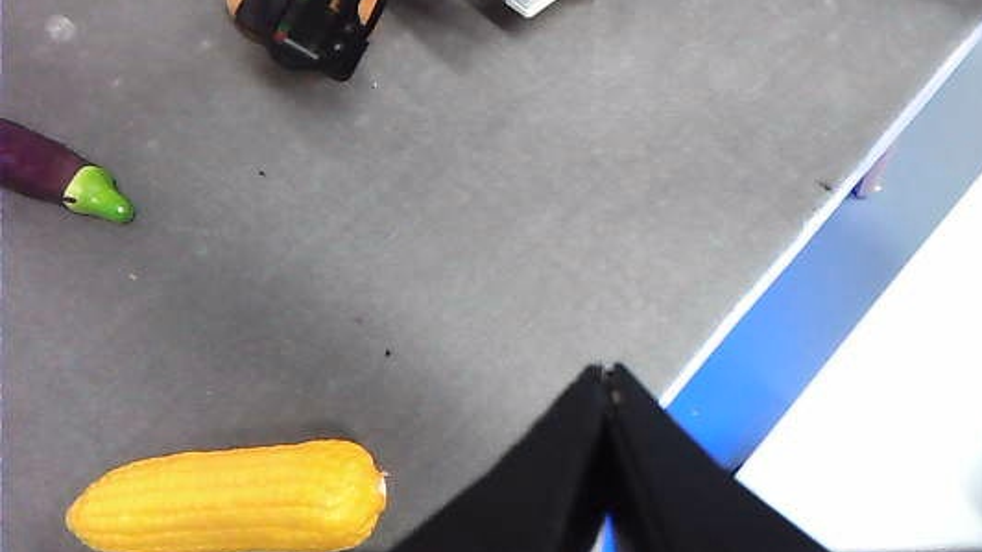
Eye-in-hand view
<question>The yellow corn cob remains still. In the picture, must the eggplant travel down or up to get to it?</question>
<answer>down</answer>
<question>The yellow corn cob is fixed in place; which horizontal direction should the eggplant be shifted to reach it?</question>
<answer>right</answer>
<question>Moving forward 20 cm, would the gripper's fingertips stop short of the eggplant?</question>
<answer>Yes</answer>
